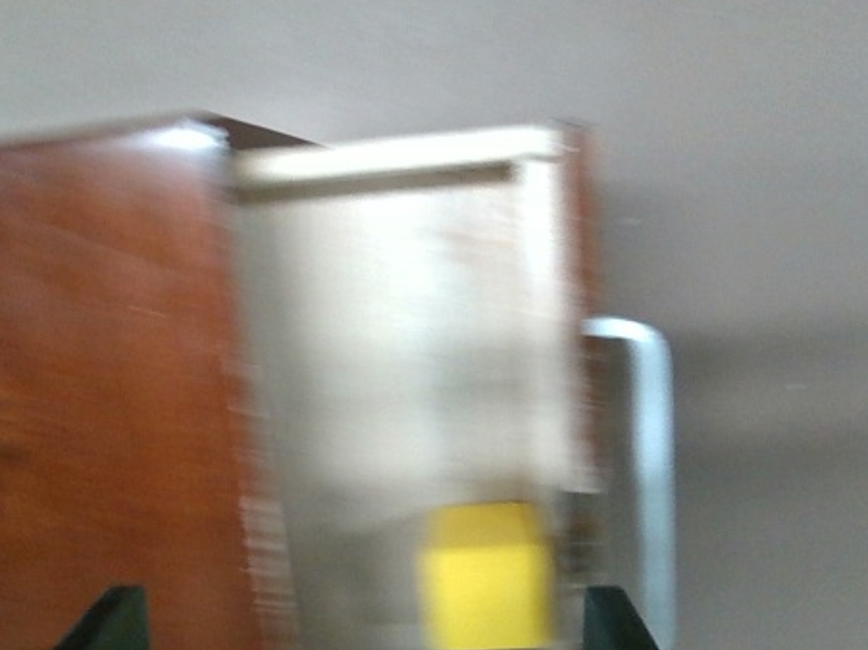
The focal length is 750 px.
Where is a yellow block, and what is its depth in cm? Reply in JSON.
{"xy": [485, 560], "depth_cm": 28.7}
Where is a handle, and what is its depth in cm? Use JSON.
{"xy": [661, 499], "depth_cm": 47.5}
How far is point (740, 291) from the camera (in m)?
0.442
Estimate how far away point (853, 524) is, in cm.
46.1
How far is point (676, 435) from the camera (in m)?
0.465
